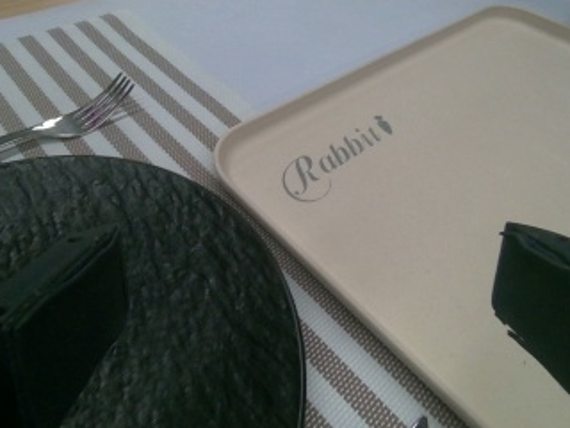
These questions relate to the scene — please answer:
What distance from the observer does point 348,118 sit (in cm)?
27.1

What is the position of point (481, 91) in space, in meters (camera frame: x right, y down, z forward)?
(0.155, -0.097, 0.311)

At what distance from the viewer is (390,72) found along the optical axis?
31.4 cm

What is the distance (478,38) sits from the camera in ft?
1.216

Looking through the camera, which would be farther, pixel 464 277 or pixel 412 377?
pixel 464 277

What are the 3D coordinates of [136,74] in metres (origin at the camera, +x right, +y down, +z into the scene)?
(-0.112, -0.105, 0.284)

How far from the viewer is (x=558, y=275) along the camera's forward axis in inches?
2.99

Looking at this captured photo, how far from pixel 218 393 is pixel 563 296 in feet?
0.372

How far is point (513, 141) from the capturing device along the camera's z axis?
0.275 metres

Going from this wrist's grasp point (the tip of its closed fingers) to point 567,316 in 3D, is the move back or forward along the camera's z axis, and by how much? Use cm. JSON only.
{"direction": "back", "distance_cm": 3.9}

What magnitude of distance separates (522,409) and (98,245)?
17.6 cm

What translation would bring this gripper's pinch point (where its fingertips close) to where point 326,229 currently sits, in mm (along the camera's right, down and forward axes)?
(17, 1, 96)

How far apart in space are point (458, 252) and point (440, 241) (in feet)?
0.034

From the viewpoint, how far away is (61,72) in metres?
0.277

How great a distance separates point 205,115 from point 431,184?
154mm

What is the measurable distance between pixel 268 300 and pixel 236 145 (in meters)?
0.112

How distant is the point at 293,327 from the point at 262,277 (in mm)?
26

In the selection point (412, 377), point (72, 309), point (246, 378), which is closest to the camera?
point (72, 309)

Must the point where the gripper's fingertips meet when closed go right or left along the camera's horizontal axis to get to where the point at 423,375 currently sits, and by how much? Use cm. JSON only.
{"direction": "right", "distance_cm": 5.1}

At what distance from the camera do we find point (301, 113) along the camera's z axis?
0.874 feet

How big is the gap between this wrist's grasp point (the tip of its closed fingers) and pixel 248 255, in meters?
0.064

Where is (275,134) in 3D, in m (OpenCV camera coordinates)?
(-0.007, -0.051, 0.252)

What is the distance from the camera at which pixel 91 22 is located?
1.068ft

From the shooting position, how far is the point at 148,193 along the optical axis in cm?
19.1

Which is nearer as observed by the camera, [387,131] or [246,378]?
[246,378]

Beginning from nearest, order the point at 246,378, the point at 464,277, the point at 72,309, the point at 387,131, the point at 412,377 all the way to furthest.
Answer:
the point at 72,309 → the point at 246,378 → the point at 412,377 → the point at 464,277 → the point at 387,131

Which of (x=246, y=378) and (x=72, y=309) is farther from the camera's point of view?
(x=246, y=378)
